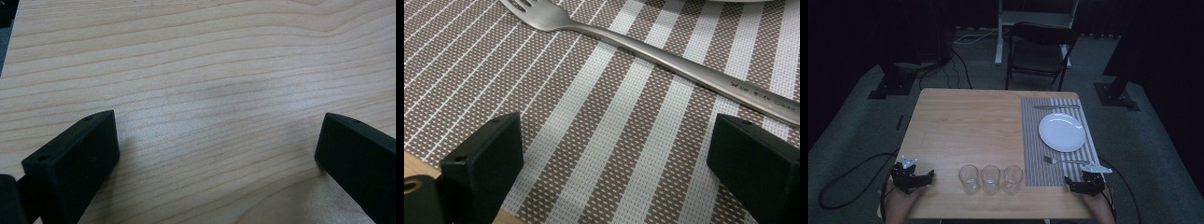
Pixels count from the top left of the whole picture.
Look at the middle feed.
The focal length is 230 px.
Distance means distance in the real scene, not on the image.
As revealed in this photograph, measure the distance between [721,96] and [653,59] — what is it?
0.126 feet

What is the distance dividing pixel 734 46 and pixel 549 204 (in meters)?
0.126

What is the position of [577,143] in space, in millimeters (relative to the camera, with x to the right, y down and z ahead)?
(-11, 14, 103)

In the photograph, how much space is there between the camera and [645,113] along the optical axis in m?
0.111

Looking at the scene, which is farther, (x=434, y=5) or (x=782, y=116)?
(x=434, y=5)

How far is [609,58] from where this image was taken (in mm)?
126

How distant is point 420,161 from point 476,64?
0.180 ft

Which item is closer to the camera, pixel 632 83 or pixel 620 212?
pixel 620 212

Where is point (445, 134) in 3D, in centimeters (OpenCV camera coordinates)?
(-7.2, 1.0, 10.4)

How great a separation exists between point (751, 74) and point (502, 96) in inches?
5.02

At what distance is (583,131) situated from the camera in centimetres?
10.6

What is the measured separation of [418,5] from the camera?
144 millimetres

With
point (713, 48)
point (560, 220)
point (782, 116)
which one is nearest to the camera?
point (560, 220)

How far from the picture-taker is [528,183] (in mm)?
95

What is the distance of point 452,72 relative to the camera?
0.393 feet

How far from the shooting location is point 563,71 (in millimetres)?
122

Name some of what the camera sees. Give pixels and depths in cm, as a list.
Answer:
- placemat (633, 165): 10.0 cm

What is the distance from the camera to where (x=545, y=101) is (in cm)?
11.3
